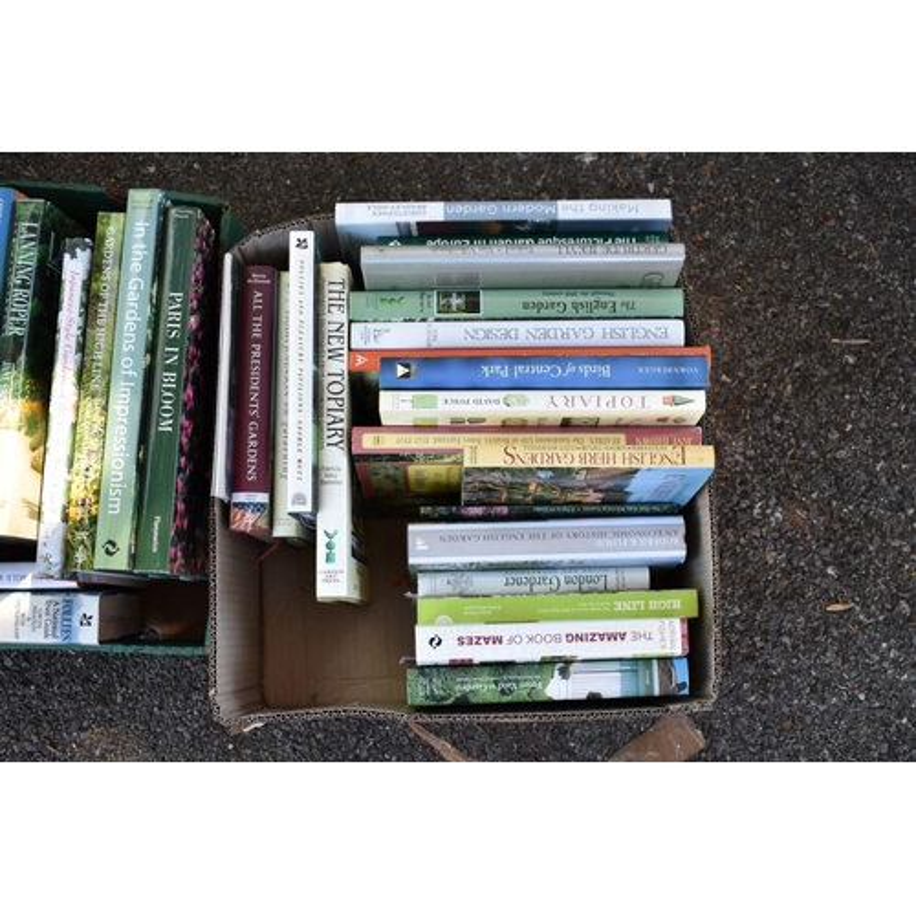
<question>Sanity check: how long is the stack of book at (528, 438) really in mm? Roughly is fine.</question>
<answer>404 mm</answer>
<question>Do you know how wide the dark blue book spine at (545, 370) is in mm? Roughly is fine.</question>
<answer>26 mm</answer>
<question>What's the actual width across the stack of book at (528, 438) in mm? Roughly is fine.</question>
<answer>284 mm</answer>
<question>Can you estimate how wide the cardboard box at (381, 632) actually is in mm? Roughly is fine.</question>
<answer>446 mm</answer>
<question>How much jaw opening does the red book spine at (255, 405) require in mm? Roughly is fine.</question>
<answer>27 mm</answer>
